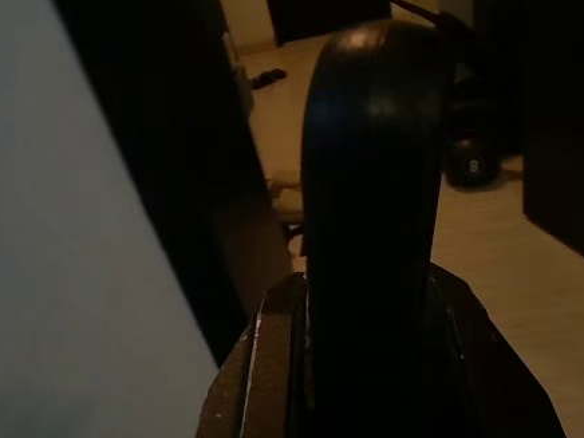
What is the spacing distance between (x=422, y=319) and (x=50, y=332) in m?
0.389

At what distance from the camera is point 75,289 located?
1.238 feet

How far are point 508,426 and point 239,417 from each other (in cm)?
3.2

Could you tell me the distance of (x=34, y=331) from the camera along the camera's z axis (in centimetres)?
40.3

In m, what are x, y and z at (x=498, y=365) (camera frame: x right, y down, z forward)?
(0.027, 0.019, 0.071)

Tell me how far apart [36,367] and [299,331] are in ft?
1.337

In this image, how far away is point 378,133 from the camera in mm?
62

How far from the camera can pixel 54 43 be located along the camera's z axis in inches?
10.78

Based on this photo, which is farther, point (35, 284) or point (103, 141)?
point (35, 284)

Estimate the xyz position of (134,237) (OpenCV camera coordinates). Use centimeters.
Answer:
(-9.9, 1.1, 34.7)

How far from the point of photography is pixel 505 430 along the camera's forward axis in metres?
0.064

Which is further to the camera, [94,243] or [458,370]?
[94,243]

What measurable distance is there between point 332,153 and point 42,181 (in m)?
0.304

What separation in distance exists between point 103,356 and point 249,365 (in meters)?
0.375

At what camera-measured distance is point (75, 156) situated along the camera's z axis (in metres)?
0.314

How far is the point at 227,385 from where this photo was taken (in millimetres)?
73

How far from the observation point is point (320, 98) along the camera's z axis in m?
0.065

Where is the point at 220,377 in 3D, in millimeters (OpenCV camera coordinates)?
(-9, 21, 74)

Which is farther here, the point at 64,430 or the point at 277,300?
the point at 64,430

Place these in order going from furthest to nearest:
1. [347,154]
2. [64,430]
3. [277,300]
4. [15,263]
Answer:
[64,430] > [15,263] > [277,300] > [347,154]

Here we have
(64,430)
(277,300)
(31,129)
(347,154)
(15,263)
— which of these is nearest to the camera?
(347,154)

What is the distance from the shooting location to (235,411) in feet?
0.226

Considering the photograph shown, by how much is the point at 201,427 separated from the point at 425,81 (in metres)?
0.051
